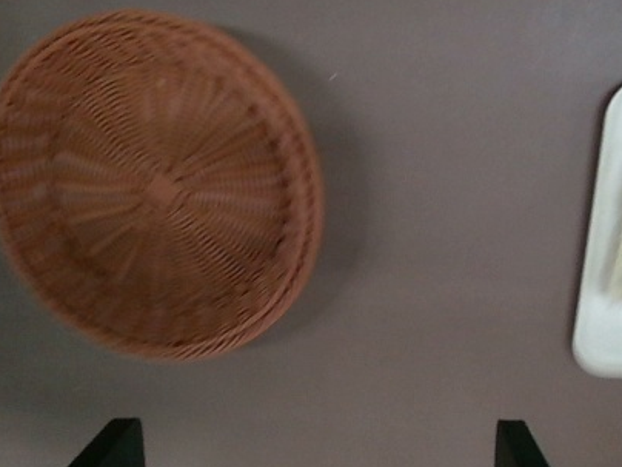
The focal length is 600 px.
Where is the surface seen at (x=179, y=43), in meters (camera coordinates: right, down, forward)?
(-0.102, -0.148, 0.477)

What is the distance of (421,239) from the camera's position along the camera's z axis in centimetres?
52.8

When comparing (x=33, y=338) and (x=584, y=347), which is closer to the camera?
(x=584, y=347)

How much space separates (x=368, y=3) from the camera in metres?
0.48

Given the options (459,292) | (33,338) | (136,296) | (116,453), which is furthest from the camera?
(33,338)

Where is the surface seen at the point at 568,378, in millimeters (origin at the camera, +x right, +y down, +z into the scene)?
(242, 136, 539)

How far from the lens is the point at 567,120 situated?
47.8 centimetres

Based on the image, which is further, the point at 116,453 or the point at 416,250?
the point at 416,250

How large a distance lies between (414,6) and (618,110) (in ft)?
0.61

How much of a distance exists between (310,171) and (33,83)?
0.24 m

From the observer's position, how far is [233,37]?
1.671 ft

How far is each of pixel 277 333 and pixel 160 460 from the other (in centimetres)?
20.2

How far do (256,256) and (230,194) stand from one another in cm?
6.0

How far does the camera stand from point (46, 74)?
0.51 metres

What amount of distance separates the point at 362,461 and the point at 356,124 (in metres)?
0.34

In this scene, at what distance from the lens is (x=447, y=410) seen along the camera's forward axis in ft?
1.87

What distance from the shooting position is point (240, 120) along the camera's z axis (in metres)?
0.52

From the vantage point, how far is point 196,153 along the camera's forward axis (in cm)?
53.1

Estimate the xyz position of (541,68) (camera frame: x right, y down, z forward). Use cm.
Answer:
(18.8, -13.5, 47.1)

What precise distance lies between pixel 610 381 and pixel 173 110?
465 millimetres

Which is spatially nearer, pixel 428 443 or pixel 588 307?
pixel 588 307

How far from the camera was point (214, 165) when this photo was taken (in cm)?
53.0

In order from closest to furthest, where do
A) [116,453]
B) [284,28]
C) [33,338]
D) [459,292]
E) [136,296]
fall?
[116,453], [284,28], [459,292], [136,296], [33,338]
